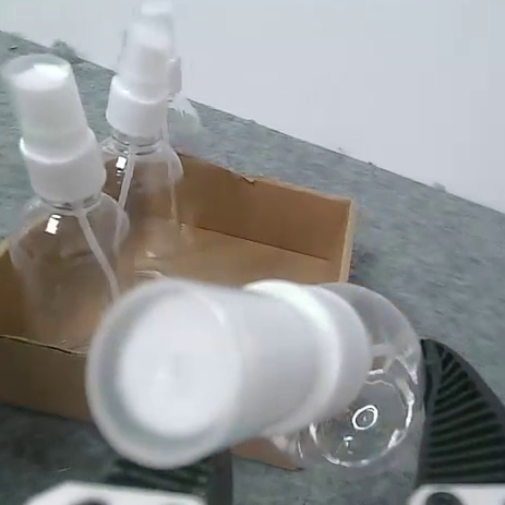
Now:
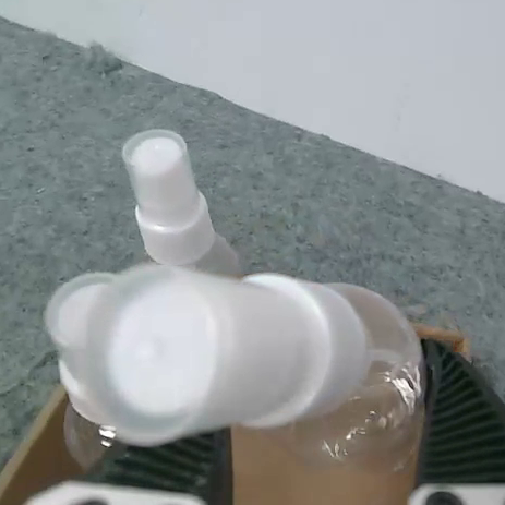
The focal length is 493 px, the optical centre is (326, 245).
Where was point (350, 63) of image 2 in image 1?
[272, 56]
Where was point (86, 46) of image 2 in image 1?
[49, 46]
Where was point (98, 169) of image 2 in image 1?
hidden
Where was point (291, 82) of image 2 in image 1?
[225, 74]
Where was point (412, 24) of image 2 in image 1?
[317, 23]
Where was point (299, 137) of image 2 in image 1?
[230, 119]
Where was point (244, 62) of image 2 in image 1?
[188, 58]
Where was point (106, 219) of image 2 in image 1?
hidden
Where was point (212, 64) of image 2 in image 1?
hidden
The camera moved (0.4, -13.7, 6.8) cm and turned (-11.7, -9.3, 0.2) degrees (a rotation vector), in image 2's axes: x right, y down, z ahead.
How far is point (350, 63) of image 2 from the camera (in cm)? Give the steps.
In image 1: (272, 56)
Lens distortion: small
Without the rotation = (272, 56) rotated by (11.7, 9.3, -0.2) degrees = (350, -70)
Parallax in y = -70 - 63 = -133 px
Pixels from centre = -70 - 245 = -315 px
Depth = (focal length * move down - pixels from centre * move ahead) / parallax = (493 * (-13.7) - (-315) * 6.8) / (-133) = (-6754.1 - (-2142)) / (-133) = -4612.1 / (-133) = 34.7 cm
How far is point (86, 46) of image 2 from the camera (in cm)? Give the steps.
In image 1: (49, 46)
Lens distortion: small
Without the rotation = (49, 46) rotated by (11.7, 9.3, -0.2) degrees = (123, -61)
Parallax in y = -61 - 46 = -107 px
Pixels from centre = -61 - 245 = -306 px
Depth = (focal length * move down - pixels from centre * move ahead) / parallax = (493 * (-13.7) - (-306) * 6.8) / (-107) = (-6754.1 - (-2080.8)) / (-107) = -4673.3 / (-107) = 43.7 cm
